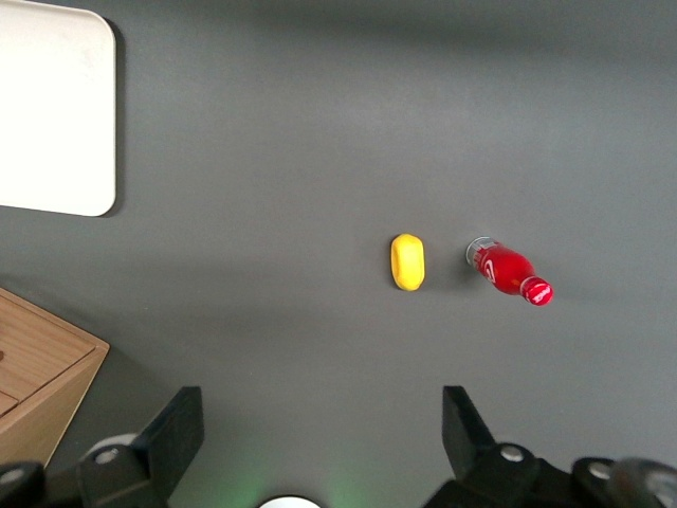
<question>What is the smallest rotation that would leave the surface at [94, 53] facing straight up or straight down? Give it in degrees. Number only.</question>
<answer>0</answer>
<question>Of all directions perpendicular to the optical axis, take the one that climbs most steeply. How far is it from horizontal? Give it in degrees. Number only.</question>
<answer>13</answer>
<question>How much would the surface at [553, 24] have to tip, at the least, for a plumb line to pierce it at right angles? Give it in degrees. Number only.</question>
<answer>0</answer>
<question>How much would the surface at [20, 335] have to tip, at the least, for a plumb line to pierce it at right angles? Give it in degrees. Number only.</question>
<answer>89</answer>
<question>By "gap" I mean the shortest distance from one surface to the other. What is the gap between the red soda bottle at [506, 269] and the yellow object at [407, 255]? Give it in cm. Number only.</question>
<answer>6.6</answer>
